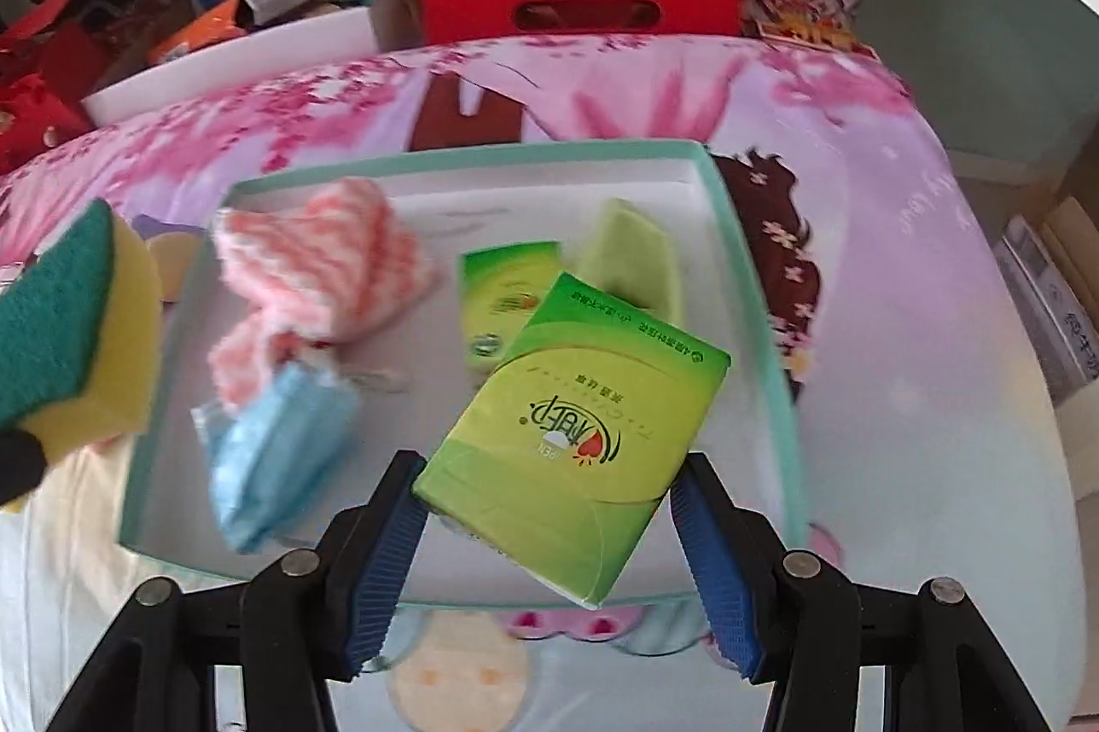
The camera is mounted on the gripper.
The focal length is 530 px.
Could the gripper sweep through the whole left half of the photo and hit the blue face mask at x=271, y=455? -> yes
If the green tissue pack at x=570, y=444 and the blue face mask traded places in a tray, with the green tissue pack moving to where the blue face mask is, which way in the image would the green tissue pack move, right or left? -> left
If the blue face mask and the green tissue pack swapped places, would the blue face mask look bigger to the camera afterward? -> yes
